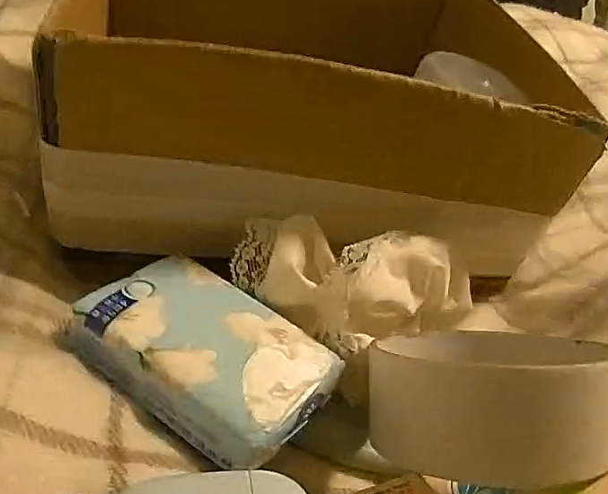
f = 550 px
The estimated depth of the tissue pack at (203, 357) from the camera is 5.7 inches.
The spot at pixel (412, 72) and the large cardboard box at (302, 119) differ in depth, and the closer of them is the large cardboard box at (302, 119).
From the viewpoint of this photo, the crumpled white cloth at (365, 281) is 6.8 inches away.
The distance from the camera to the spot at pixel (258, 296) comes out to 7.2 inches.
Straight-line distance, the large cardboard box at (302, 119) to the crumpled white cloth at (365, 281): 2.2 inches.
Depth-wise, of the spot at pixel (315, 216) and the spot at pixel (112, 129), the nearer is the spot at pixel (112, 129).
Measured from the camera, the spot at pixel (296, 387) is 5.7 inches away.
